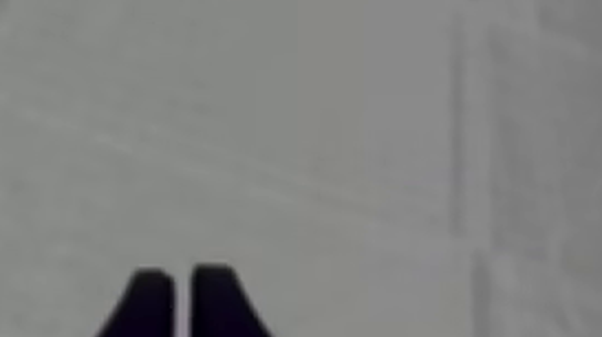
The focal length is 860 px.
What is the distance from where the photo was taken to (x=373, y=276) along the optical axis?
0.336 m

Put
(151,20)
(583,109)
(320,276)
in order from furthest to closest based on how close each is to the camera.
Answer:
(583,109) → (151,20) → (320,276)

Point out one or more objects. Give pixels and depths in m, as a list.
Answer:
- desk (334, 115): 0.385 m

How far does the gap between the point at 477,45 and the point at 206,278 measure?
1.190ft

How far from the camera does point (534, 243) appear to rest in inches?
14.71

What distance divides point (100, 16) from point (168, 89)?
0.053m

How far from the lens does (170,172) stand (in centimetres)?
33.7

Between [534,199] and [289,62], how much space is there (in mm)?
131

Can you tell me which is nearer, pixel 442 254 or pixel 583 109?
pixel 442 254

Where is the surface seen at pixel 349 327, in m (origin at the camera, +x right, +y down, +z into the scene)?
(0.019, 0.059, 0.319)

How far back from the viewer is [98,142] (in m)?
0.336

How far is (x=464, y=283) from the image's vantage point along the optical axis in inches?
13.69

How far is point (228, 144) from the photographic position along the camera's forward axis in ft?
1.165

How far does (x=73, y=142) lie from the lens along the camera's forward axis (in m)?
0.332

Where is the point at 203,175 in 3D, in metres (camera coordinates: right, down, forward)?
(-0.039, 0.003, 0.342)

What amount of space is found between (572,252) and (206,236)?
170 millimetres

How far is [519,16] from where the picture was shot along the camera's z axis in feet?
1.588

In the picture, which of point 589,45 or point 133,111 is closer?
point 133,111
